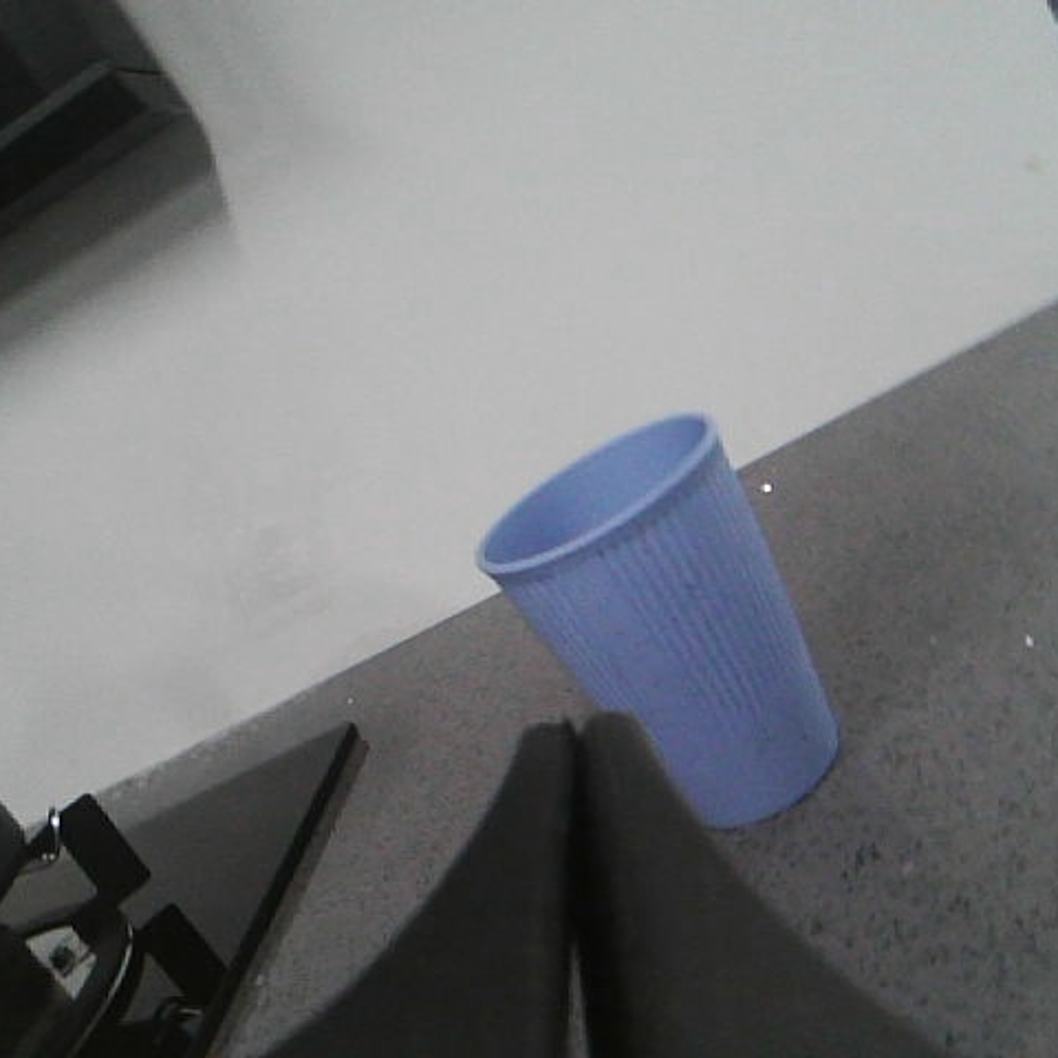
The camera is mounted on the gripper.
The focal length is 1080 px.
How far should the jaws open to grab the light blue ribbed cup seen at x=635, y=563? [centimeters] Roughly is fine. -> Roughly 7 cm.
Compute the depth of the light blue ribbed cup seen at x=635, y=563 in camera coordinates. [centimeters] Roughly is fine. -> The light blue ribbed cup seen at x=635, y=563 sits about 29 cm away.
